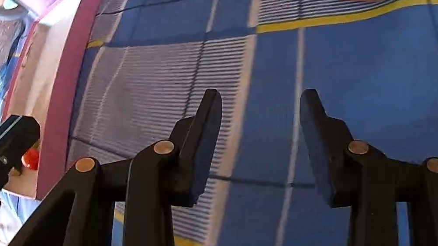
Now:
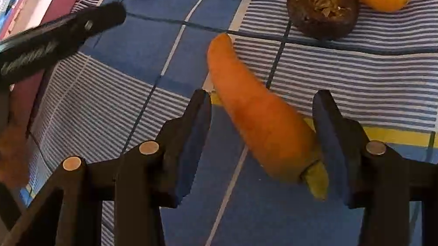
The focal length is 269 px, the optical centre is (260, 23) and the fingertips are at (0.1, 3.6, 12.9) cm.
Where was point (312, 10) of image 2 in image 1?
out of view
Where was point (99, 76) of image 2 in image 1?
[143, 56]
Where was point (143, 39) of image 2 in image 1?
[181, 14]
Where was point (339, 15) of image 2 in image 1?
out of view
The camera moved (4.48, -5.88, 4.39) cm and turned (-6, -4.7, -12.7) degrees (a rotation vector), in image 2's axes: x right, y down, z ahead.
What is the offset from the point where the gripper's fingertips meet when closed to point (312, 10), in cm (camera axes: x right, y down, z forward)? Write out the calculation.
In image 1: out of view, so can't triangulate
Depth ≈ 14.4 cm
Right of the camera = (x - centre x) × depth / focal length = (312 - 260) × 14.4 / 269 = 2.8 cm
Down from the camera = (y - centre y) × depth / focal length = (10 - 23) × 14.4 / 269 = -0.7 cm
Offset = (right, down, depth) - fingertips = (2.8, -0.7, 14.4) - (0.1, 3.6, 12.9) = (2.7, -4.3, 1.5) cm
If I closed now, would that point be between the fingertips? no
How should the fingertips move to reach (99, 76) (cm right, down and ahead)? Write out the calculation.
In image 1: (143, 56)
Lens distortion: too large to triangulate
Depth ≈ 18.9 cm
Right of the camera ≈ -13.2 cm
Down from the camera ≈ 4.3 cm
Offset = (right, down, depth) - fingertips = (-13.2, 4.3, 18.9) - (0.1, 3.6, 12.9) = (-13.3, 0.7, 6.0) cm
If I closed now, would that point be between the fingertips? no
